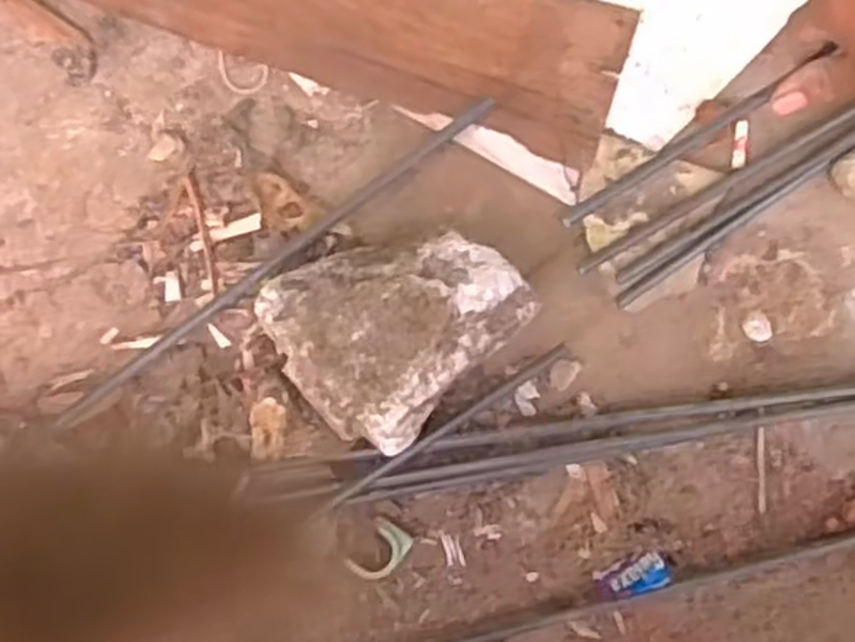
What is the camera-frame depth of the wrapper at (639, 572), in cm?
54.2
